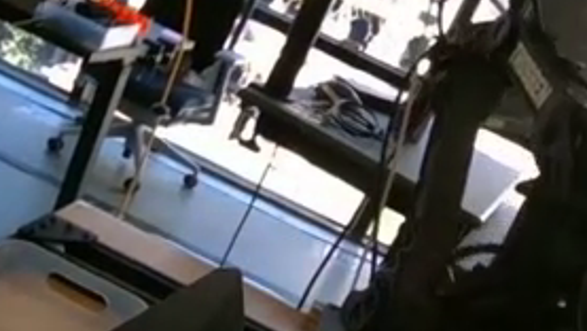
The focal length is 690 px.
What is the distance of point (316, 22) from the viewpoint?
115.8 centimetres

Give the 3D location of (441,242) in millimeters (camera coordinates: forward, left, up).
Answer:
(656, -145, -75)

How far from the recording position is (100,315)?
0.612 meters

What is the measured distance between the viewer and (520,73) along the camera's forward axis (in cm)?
62.4

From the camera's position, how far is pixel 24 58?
3547 mm

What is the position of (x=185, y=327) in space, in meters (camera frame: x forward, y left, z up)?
(0.083, 0.013, -0.020)

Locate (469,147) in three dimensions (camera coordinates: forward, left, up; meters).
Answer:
(0.694, -0.182, 0.018)

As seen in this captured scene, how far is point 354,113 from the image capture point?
1297 mm

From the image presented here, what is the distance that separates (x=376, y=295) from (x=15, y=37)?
3302 millimetres

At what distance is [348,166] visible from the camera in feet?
3.707

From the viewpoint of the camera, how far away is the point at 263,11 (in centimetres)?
339.3

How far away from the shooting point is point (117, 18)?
210.6cm

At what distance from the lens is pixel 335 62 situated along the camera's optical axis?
10.823 feet
